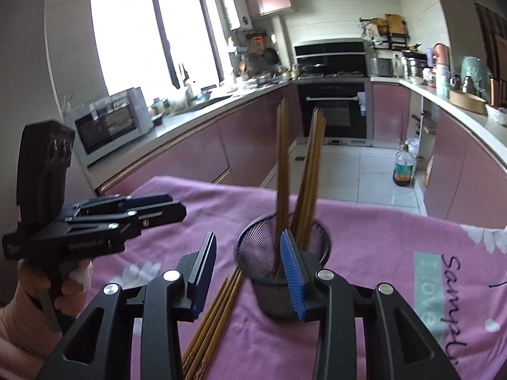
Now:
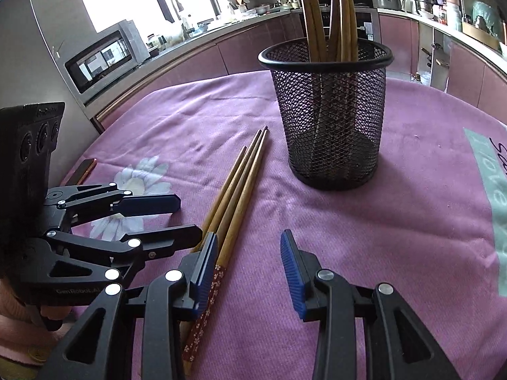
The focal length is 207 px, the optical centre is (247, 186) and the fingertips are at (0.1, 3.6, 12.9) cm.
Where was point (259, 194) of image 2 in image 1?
[232, 318]
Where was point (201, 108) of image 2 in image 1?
[195, 221]
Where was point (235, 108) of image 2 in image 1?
[223, 230]
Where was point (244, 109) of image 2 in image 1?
[229, 234]
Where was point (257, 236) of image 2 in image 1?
[229, 346]
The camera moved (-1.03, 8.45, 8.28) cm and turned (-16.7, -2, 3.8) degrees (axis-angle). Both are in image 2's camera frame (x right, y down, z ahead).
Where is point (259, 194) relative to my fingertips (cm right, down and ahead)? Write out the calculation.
Same point in image 1: (232, 318)
Lens distortion: too large to triangulate
Depth by eye ≈ 16.5 cm
Right of the camera = (x - centre x) · depth / focal length = (259 - 247) · 16.5 / 207 = 1.0 cm
Down from the camera = (y - centre y) · depth / focal length = (194 - 186) · 16.5 / 207 = 0.6 cm
Offset = (right, down, depth) - fingertips = (1.0, 0.6, 16.5) - (0.1, 3.6, 12.9) = (0.9, -3.0, 3.6) cm
Would closing now pinch that exact spot? no
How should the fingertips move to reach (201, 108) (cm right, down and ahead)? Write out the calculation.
Same point in image 1: (195, 221)
Lens distortion: too large to triangulate
Depth by eye ≈ 30.9 cm
Right of the camera ≈ -7.3 cm
Down from the camera ≈ -12.5 cm
Offset = (right, down, depth) - fingertips = (-7.3, -12.5, 30.9) - (0.1, 3.6, 12.9) = (-7.4, -16.1, 18.0) cm
Would closing now pinch that exact spot? no
